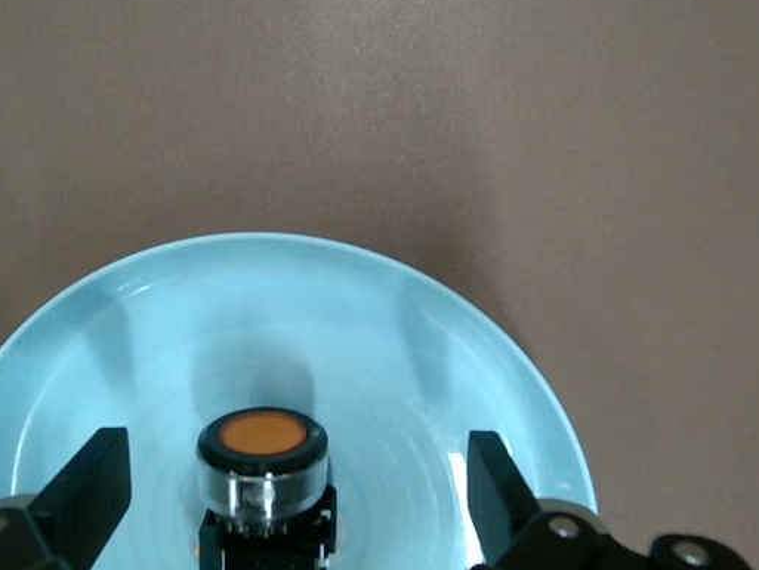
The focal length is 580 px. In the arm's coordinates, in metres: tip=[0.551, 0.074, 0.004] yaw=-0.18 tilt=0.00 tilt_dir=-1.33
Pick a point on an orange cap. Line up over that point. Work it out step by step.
Orange cap: pixel (264, 438)
Spot straight below the gripper: (298, 461)
Offset right in the picture ≈ -0.008 m
Offset up in the picture ≈ 0.012 m
Picture right, in the arm's axes = (cos(yaw), sin(yaw)) = (cos(-0.18), sin(-0.18)) = (0.984, -0.179)
Picture up, in the arm's axes = (-sin(yaw), cos(yaw)) = (0.179, 0.984)
Move = offset right × picture right + offset up × picture up = -0.008 × (0.984, -0.179) + 0.012 × (0.179, 0.984) = (-0.006, 0.013) m
Goal = tip + move = (0.551, 0.074) + (-0.006, 0.013) = (0.545, 0.087) m
Distance to move = √((-0.006)² + 0.013²) = 0.014 m
Lined up to begin with (within 0.02 m)? 0.014 < 0.02, so yes
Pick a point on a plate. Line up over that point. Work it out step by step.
Plate: pixel (302, 305)
Spot straight below the gripper: (298, 461)
Offset right in the picture ≈ 0.001 m
Offset up in the picture ≈ 0.044 m
Picture right, in the arm's axes = (cos(yaw), sin(yaw)) = (cos(-0.18), sin(-0.18)) = (0.984, -0.179)
Picture up, in the arm's axes = (-sin(yaw), cos(yaw)) = (0.179, 0.984)
Move = offset right × picture right + offset up × picture up = 0.001 × (0.984, -0.179) + 0.044 × (0.179, 0.984) = (0.009, 0.043) m
Goal = tip + move = (0.551, 0.074) + (0.009, 0.043) = (0.560, 0.117) m
Distance to move = √(0.009² + 0.043²) = 0.044 m
Lined up to begin with (within 0.02 m)? 0.044 ≥ 0.02, so no
